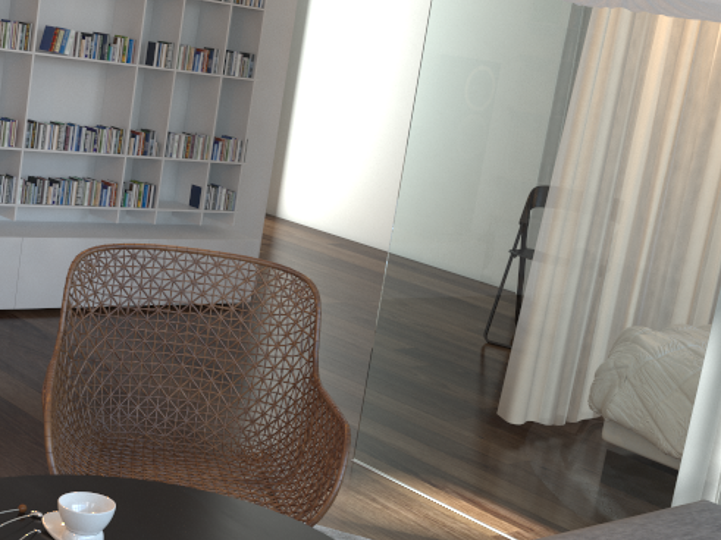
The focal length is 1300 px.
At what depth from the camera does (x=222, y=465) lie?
3366 millimetres

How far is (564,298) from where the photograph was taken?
361cm

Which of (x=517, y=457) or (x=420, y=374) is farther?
(x=420, y=374)

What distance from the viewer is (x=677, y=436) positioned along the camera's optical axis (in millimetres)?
3360

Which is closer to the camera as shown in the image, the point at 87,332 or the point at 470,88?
the point at 87,332

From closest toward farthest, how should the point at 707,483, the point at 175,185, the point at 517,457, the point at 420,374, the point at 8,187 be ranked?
1. the point at 707,483
2. the point at 517,457
3. the point at 420,374
4. the point at 8,187
5. the point at 175,185

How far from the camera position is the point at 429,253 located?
396cm

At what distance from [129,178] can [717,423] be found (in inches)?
136

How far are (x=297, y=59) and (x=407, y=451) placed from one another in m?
5.68

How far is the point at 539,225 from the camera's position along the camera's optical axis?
3667 millimetres

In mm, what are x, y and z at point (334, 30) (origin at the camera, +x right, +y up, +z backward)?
(-186, 1661, -9019)

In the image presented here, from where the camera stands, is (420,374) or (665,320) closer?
(665,320)

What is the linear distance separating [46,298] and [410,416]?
208cm

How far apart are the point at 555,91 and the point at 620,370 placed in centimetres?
79

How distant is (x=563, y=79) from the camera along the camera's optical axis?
11.8 ft

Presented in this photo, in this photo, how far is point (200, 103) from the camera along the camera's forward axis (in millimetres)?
6072

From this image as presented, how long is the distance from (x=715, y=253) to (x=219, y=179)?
3412 mm

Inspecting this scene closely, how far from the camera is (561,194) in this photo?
361 cm

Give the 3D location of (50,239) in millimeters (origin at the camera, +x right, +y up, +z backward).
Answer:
(-1298, 126, -5379)

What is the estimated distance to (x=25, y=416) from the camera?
4079 mm

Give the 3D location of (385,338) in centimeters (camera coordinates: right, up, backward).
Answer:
(8, -22, -410)

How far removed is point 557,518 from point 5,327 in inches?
98.3

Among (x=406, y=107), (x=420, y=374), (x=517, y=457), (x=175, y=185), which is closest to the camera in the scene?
(x=517, y=457)
